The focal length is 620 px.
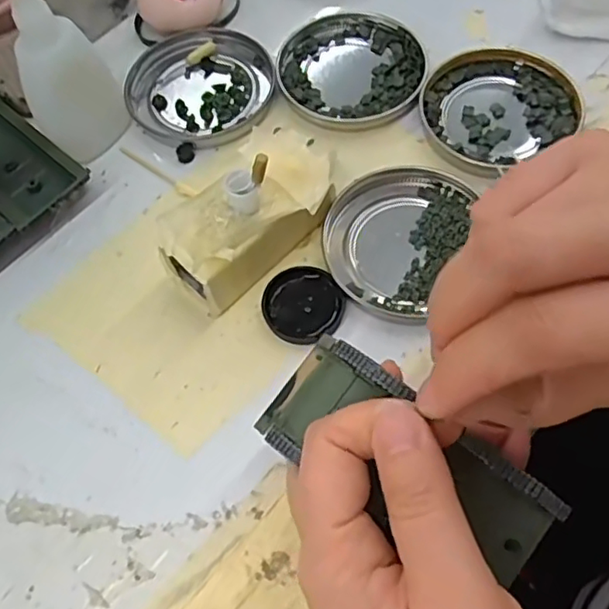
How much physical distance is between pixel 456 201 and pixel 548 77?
92 millimetres

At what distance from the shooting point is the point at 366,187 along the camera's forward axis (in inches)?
11.75

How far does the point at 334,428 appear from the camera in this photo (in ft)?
0.62

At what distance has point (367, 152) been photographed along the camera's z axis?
32.3 centimetres

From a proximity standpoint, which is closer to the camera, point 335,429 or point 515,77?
point 335,429

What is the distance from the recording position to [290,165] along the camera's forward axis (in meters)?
0.27

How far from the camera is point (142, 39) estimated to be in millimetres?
361

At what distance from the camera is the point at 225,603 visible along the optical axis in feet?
0.75

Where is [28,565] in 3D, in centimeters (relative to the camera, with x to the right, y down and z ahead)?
(-10.6, 10.0, 24.0)

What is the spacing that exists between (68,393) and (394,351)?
14.2 centimetres

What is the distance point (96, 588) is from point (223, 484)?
59mm

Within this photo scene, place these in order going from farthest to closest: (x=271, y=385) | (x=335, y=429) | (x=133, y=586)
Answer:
1. (x=271, y=385)
2. (x=133, y=586)
3. (x=335, y=429)

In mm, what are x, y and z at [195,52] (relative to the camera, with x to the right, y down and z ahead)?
(-61, -142, 351)

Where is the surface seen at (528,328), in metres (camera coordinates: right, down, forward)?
(0.054, 0.006, 0.149)

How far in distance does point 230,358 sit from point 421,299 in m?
0.09

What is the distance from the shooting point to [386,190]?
11.88 inches

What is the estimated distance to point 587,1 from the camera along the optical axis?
0.33 metres

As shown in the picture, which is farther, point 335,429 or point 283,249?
point 283,249

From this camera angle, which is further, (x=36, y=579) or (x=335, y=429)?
(x=36, y=579)

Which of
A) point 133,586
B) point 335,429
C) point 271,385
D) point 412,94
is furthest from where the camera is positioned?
point 412,94

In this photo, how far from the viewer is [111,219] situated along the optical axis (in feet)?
1.01

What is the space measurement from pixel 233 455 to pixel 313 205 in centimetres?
10.9

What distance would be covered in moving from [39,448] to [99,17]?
0.25m
